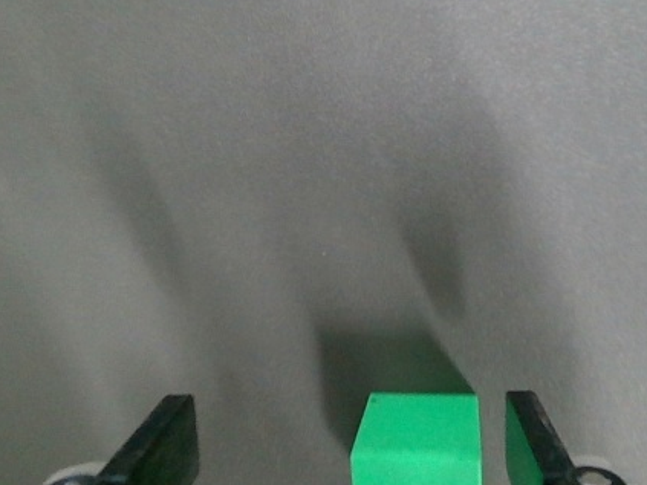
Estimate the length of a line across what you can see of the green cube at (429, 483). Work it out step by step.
Physical size ≈ 3.4 cm
Opposite edges: (352, 483), (481, 483)
Size in the image = 481 − 352 = 129 px
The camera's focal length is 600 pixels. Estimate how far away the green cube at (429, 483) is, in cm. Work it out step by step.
Distance = focal length × physical size / size in the image = 600 × 3.4 / 129 = 15.8 cm
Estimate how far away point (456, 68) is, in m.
0.170
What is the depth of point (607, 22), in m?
0.164
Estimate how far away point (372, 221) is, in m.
0.180
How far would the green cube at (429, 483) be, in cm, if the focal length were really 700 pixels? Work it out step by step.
Distance = focal length × physical size / size in the image = 700 × 3.4 / 129 = 18.4 cm
